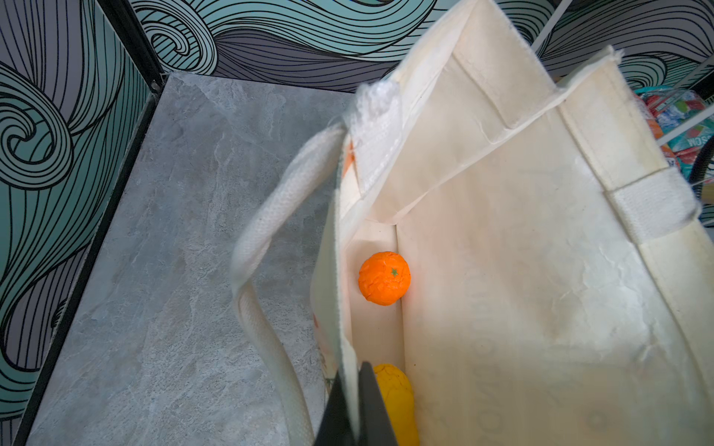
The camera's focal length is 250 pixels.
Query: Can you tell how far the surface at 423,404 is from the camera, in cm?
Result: The scene depth at the surface at 423,404 is 29.8 cm.
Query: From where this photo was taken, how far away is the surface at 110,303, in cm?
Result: The distance from the camera to the surface at 110,303 is 31.4 cm.
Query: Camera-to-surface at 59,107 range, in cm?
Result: As far as I can tell, the surface at 59,107 is 33.4 cm from the camera.
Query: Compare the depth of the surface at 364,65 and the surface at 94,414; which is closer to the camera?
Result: Of the surface at 94,414 and the surface at 364,65, the one nearer the lens is the surface at 94,414.
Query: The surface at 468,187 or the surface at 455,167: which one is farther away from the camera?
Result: From the camera's viewpoint, the farther of the surface at 468,187 and the surface at 455,167 is the surface at 468,187.
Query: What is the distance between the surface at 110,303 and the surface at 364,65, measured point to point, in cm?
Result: Between the surface at 110,303 and the surface at 364,65, the distance is 56.4 cm.
